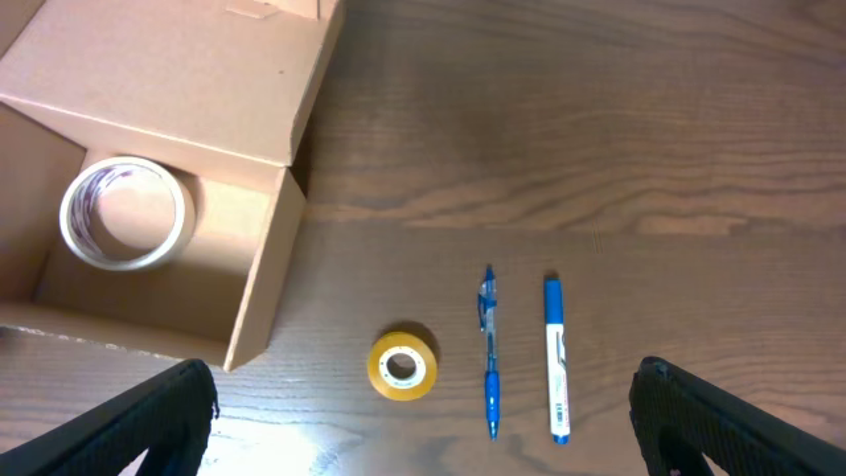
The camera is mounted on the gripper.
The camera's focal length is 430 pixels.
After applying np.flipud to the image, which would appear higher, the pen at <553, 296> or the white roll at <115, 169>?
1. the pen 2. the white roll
1. the pen
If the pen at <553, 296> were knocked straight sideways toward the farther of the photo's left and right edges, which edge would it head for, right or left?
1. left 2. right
1. left
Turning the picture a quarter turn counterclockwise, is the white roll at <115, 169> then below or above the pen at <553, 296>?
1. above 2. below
2. below
